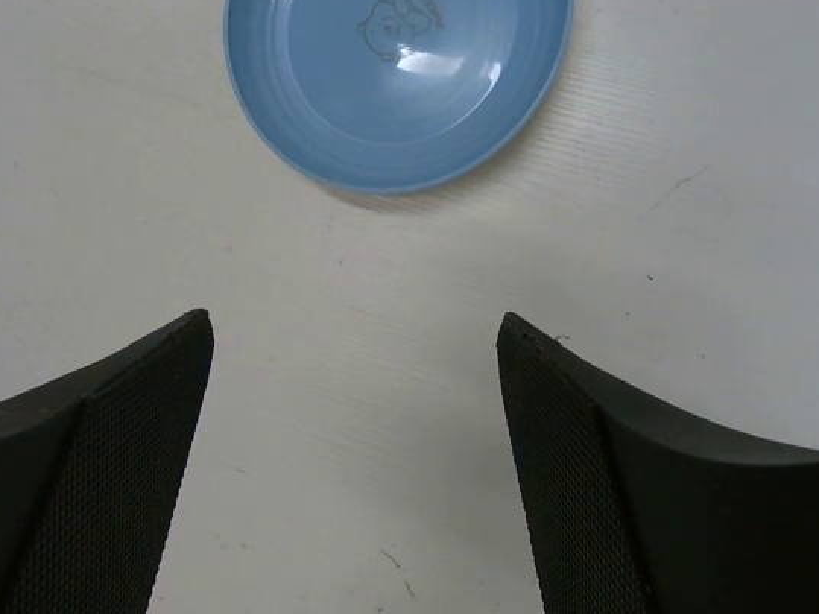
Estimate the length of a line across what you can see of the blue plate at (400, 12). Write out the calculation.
Actual size ≈ 19.7 cm
Opposite edges: (225, 38), (567, 38)
Size in the image = 567 − 225 = 342 px
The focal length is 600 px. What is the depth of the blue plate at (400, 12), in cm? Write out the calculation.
Distance = focal length × actual size / size in the image = 600 × 19.7 / 342 = 34.6 cm
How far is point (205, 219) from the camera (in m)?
0.398
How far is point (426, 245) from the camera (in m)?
0.362
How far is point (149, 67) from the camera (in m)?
0.401
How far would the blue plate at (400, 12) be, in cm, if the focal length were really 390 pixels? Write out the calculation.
Distance = focal length × actual size / size in the image = 390 × 19.7 / 342 = 22.5 cm
